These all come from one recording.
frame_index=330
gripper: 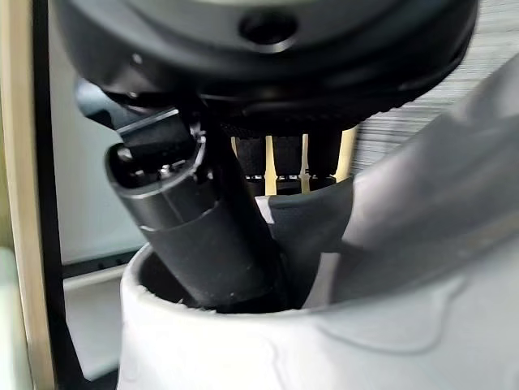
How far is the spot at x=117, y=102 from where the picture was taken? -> Looks like 5.8 centimeters.
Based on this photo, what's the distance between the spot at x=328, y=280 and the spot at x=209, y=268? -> I get 5.6 centimeters.
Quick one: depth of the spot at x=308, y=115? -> Roughly 6.0 centimeters from the viewpoint.
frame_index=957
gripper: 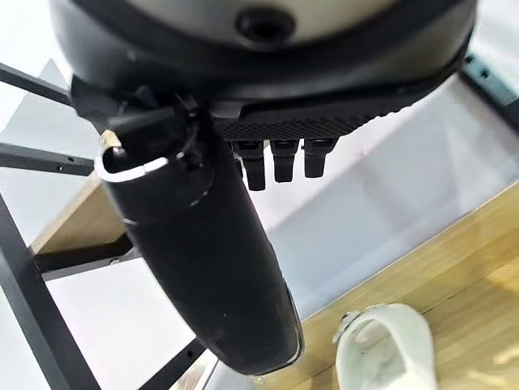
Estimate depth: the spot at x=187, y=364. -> Somewhere near 33.9 centimeters.
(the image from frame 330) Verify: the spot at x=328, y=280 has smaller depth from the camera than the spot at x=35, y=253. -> Yep
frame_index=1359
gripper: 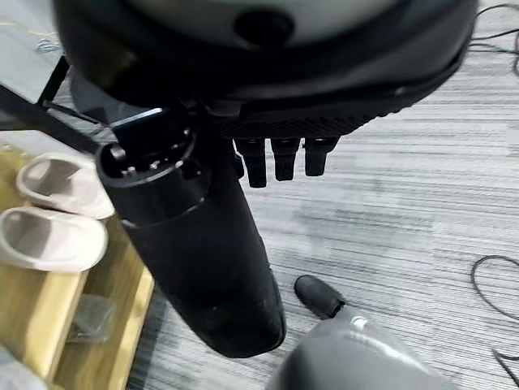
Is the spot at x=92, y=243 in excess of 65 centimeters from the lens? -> Nope
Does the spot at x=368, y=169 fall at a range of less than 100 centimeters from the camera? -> Yep
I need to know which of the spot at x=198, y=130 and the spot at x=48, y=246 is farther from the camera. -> That's the spot at x=48, y=246.
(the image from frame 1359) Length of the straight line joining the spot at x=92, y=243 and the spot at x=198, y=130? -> About 42.0 centimeters.
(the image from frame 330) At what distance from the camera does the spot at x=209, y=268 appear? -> The camera is 7.0 centimeters from the spot at x=209, y=268.
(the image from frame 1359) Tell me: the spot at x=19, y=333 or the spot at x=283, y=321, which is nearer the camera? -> The spot at x=283, y=321, it seems.
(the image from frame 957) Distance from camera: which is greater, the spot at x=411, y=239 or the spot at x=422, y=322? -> That would be the spot at x=411, y=239.
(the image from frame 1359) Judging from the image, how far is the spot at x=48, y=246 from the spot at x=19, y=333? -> Estimated: 15.0 centimeters.
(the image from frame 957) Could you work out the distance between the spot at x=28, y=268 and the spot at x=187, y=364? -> About 23.0 centimeters, straight-line.
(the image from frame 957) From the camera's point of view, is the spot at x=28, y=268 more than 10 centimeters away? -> Yep
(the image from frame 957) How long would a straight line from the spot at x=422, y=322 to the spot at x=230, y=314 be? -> My estimate is 33.2 centimeters.
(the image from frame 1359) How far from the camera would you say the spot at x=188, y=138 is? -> Depth: 6.6 centimeters.
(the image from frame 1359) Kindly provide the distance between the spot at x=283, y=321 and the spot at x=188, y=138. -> Straight line: 9.3 centimeters.
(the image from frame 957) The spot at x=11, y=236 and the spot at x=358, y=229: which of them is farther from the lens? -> My answer is the spot at x=358, y=229.
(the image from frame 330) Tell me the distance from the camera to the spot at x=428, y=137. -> The spot at x=428, y=137 sits about 11.5 centimeters away.
